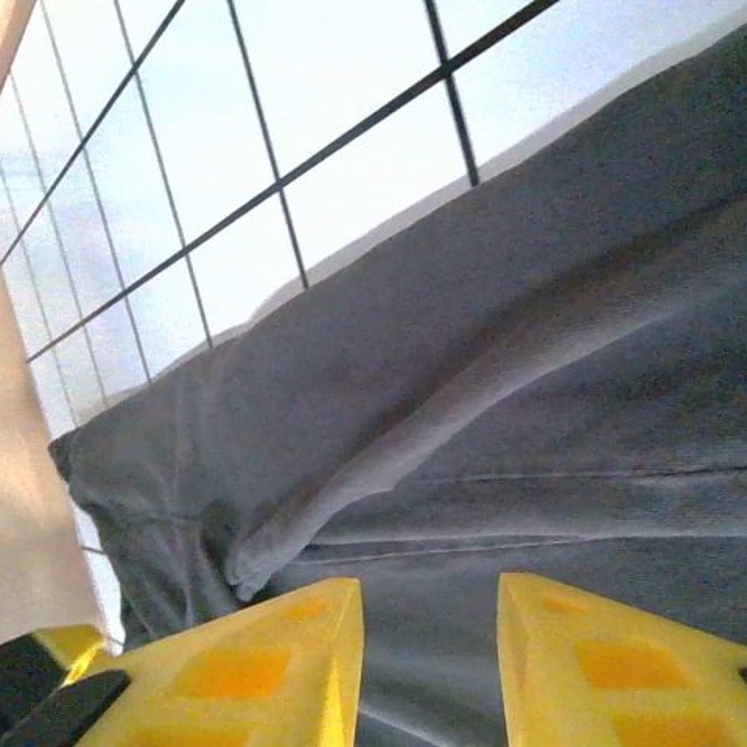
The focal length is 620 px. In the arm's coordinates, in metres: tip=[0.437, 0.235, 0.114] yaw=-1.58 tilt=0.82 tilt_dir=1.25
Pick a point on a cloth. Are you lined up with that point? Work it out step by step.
Cloth: pixel (620, 377)
Spot straight below the gripper: (692, 447)
Gap right in the image ≈ -0.020 m
Gap up in the image ≈ 0.015 m
Image right, in the arm's axes = (cos(yaw), sin(yaw)) = (cos(-1.58), sin(-1.58)) = (-0.009, -1.000)
Image up, in the arm's axes = (-sin(yaw), cos(yaw)) = (1.000, -0.009)
Move = gap right × image right + gap up × image up = -0.020 × (-0.009, -1.000) + 0.015 × (1.000, -0.009) = (0.015, 0.020) m
New position = tip + move = (0.437, 0.235) + (0.015, 0.020) = (0.452, 0.255) m
Length of the move = √(0.015² + 0.020²) = 0.025 m
Lined up (within 0.02 m)? 0.025 ≥ 0.02, so no
